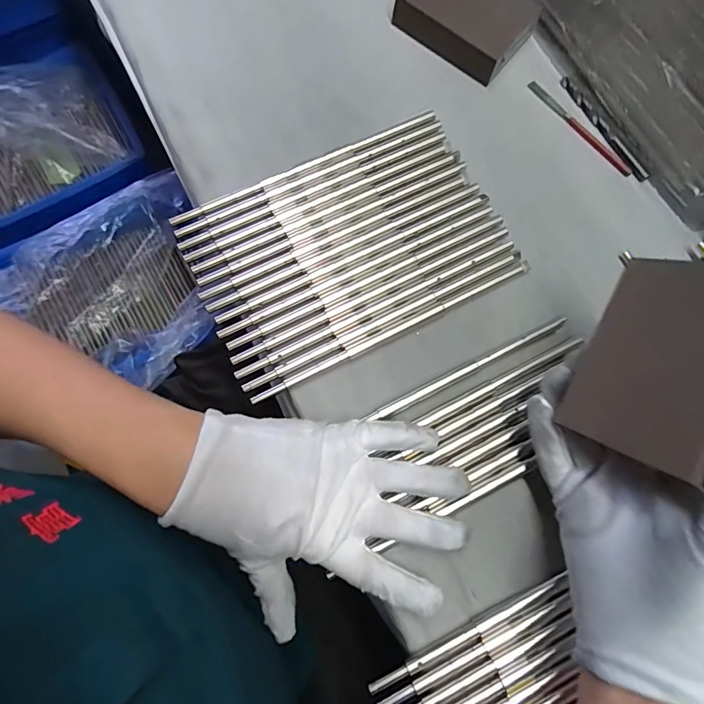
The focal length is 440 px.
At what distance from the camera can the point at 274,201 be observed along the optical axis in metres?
0.312

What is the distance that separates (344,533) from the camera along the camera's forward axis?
242mm

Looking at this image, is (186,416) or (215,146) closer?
(186,416)

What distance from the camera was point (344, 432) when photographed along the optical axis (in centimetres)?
25.4

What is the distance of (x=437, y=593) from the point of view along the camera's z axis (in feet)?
0.804

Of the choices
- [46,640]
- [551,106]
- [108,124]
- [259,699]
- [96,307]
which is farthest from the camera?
[108,124]

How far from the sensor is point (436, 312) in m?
0.299

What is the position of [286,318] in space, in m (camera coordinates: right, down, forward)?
(-0.044, -0.023, 0.293)

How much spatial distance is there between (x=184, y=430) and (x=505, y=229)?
25.4cm

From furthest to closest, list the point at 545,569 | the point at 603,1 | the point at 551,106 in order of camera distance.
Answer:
the point at 551,106 > the point at 603,1 > the point at 545,569

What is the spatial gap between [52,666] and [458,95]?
1.361ft

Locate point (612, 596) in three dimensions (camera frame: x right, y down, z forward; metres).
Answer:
(0.121, 0.114, 0.203)

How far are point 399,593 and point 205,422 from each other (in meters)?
0.143

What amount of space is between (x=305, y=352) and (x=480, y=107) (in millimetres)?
240

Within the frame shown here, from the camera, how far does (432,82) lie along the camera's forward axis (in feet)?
1.138

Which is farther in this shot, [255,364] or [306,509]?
[255,364]

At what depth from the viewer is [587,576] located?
0.716 feet

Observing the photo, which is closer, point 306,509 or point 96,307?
point 306,509

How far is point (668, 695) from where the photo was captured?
0.586ft

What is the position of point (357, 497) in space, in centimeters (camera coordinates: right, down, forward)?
(0.3, 8.2, 24.6)

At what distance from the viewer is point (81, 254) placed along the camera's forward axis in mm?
734

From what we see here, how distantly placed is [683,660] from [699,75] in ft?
1.079

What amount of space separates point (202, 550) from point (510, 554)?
186 millimetres
